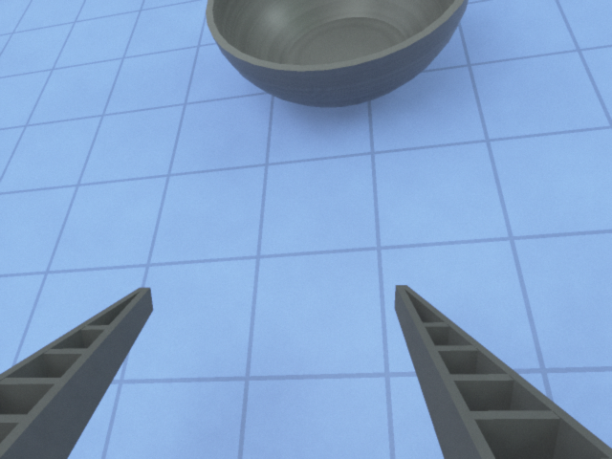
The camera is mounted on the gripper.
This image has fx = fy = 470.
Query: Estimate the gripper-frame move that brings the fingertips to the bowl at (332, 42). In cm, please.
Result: right: 2, up: 7 and forward: 13
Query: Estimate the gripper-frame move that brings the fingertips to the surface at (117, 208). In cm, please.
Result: left: 7, up: 0 and forward: 8
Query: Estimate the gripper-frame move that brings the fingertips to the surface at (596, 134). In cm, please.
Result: right: 12, up: 4 and forward: 6
